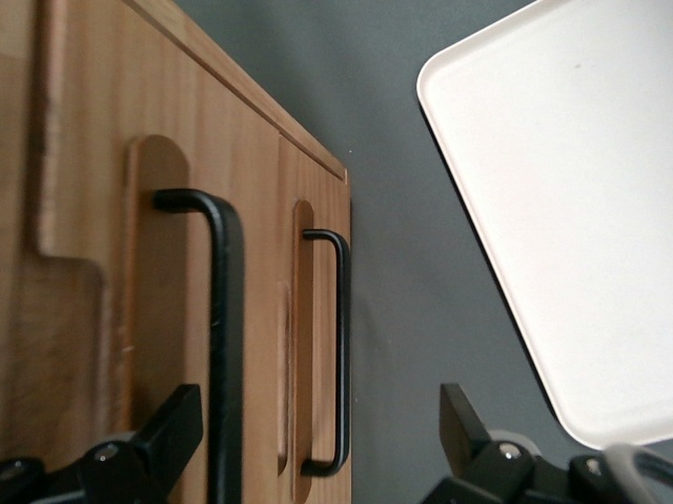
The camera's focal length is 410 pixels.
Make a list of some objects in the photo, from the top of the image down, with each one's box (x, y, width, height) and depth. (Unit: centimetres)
white tray: [417, 0, 256, 447]; 36.4 cm
wooden cabinet: [0, 0, 350, 504]; 12.4 cm

